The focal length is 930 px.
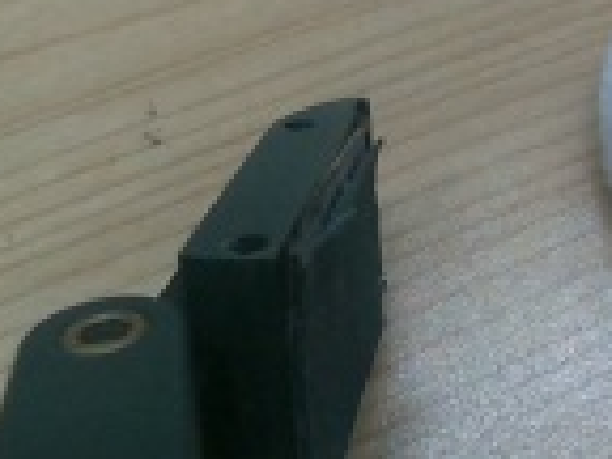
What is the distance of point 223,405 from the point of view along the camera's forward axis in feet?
0.25

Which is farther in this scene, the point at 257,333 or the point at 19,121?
the point at 19,121

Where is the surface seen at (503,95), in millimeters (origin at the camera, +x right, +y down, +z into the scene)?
(25, -17, 117)

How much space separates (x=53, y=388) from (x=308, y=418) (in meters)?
0.02

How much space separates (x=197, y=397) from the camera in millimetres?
77

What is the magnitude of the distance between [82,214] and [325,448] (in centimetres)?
5.3

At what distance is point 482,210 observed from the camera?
0.11m

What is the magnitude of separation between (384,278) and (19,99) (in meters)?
0.05

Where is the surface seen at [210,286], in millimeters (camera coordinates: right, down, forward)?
(-7, 4, 74)

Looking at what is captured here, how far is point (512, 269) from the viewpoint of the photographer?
10.7 cm

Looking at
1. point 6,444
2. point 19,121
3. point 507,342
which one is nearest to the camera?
point 6,444

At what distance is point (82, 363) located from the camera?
0.07 m

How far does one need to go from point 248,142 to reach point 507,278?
0.04m

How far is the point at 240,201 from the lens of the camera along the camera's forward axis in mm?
80

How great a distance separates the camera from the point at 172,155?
12.2cm

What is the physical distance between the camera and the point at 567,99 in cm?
11.5

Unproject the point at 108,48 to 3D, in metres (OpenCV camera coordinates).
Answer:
(-0.025, -0.024, 0.130)

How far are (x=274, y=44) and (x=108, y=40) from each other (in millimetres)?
22

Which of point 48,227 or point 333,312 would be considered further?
point 48,227

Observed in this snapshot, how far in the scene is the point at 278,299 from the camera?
0.07 m

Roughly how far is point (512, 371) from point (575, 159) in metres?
0.03

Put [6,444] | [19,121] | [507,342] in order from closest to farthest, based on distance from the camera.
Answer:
[6,444], [507,342], [19,121]
